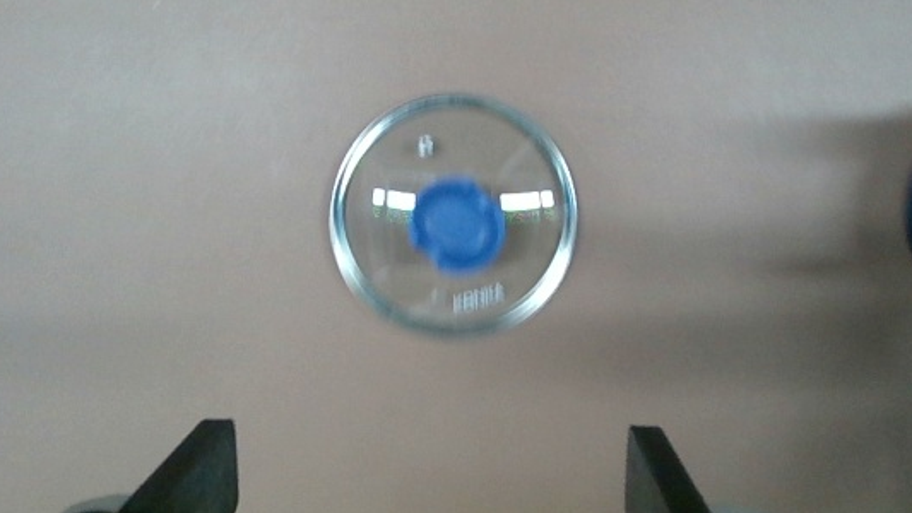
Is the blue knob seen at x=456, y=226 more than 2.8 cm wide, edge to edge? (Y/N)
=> Y
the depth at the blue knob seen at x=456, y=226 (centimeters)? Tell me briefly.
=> 43.1 cm.
